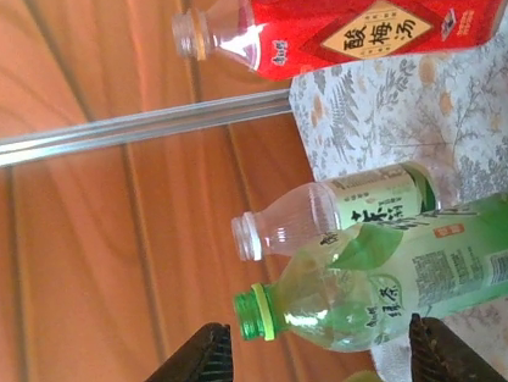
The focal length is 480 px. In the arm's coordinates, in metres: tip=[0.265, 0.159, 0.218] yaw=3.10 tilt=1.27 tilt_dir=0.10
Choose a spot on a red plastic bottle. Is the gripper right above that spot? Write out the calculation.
Red plastic bottle: at (321, 3)
Spot straight below the gripper: right of the picture
Gap right in the picture ≈ -0.220 m
Gap up in the picture ≈ 0.009 m
Picture right, in the arm's axes = (cos(yaw), sin(yaw)) = (cos(3.10), sin(3.10)) = (-0.999, 0.042)
Picture up, in the arm's axes = (-sin(yaw), cos(yaw)) = (-0.042, -0.999)
Move = gap right · picture right + gap up · picture up = -0.220 · (-0.999, 0.042) + 0.009 · (-0.042, -0.999) = (0.219, -0.018) m
Goal = tip + move = (0.265, 0.159) + (0.219, -0.018) = (0.484, 0.141) m
Distance to move = √(0.219² + (-0.018)²) = 0.220 m
Lined up (within 0.02 m)? 0.220 ≥ 0.02, so no
